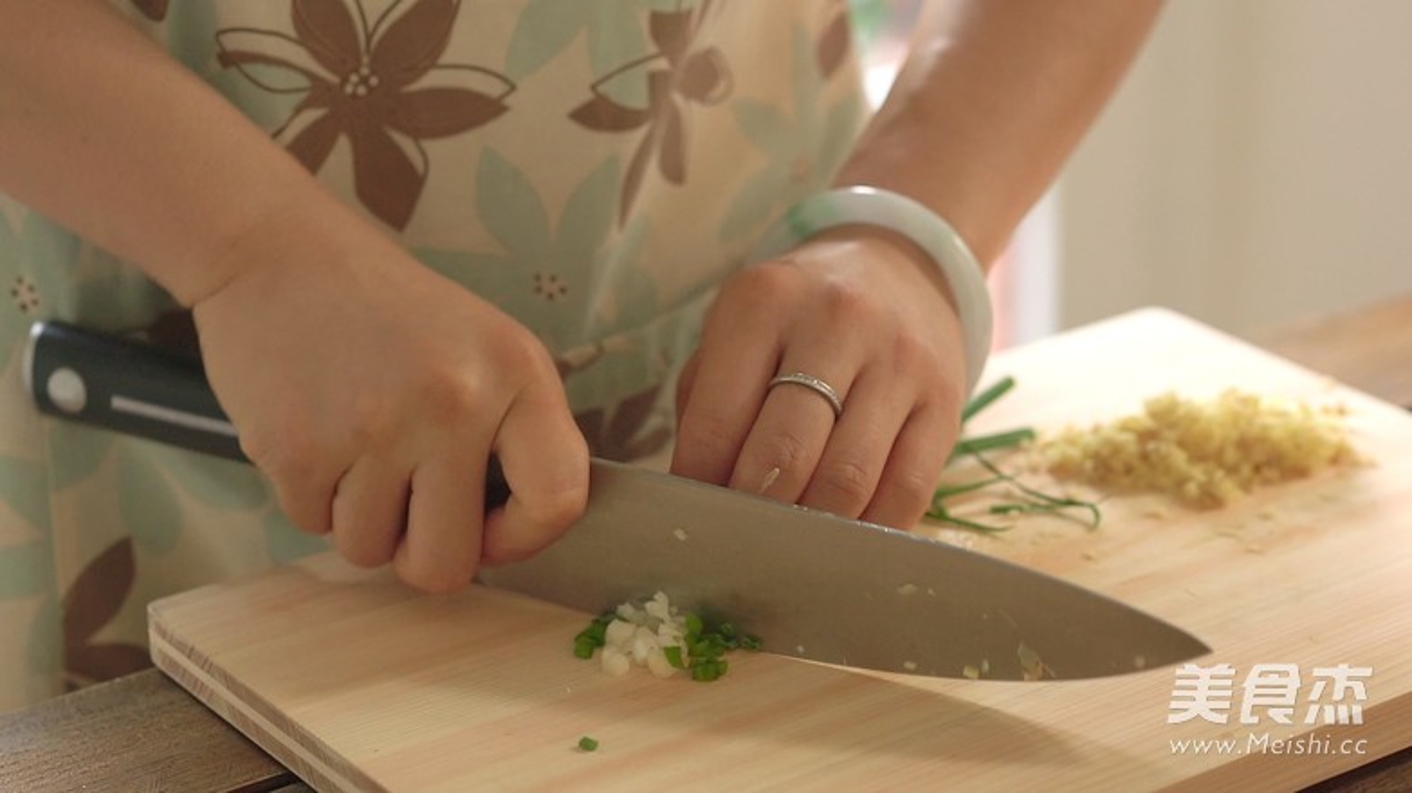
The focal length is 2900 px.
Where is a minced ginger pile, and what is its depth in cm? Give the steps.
Location: (1201, 446)
Edge pixels: (1043, 456), (1346, 438)
Size in pixels = √((1346 - 1043)² + (456 - 438)²) = 304 px
Actual size ≈ 9.2 cm
Distance = focal length × actual size / size in pixels = 2900 × 9.2 / 304 = 87.8 cm
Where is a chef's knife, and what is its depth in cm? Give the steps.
Location: (702, 548)
Edge pixels: (26, 368), (1207, 647)
Size in pixels = √((1207 - 26)² + (647 - 368)²) = 1214 px
Actual size ≈ 32.5 cm
Distance = focal length × actual size / size in pixels = 2900 × 32.5 / 1214 = 77.6 cm
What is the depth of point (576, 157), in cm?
86.2
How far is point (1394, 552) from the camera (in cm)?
82.7
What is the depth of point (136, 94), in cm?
76.4
